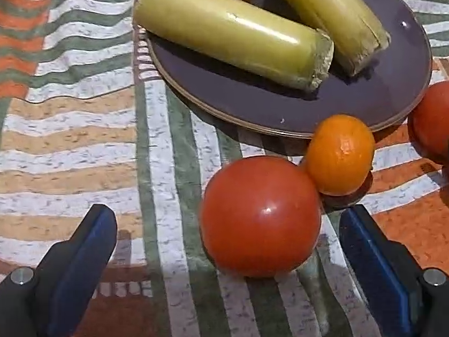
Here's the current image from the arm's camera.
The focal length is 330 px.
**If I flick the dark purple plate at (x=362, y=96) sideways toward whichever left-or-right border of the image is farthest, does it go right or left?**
Left.

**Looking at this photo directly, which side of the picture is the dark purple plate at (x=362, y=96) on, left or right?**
Right.

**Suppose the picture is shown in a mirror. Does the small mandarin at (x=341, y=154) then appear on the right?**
No.

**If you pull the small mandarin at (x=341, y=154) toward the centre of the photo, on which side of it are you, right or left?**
Left.

